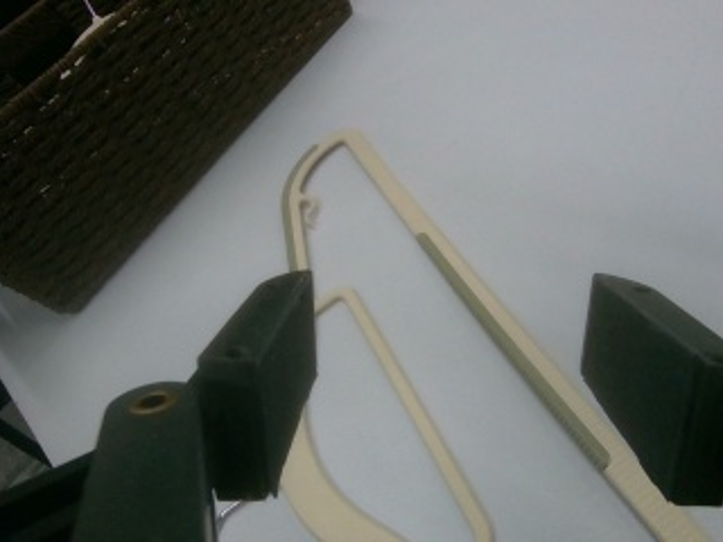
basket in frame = true
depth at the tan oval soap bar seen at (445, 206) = not in this picture
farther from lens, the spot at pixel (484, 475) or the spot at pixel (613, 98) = the spot at pixel (613, 98)
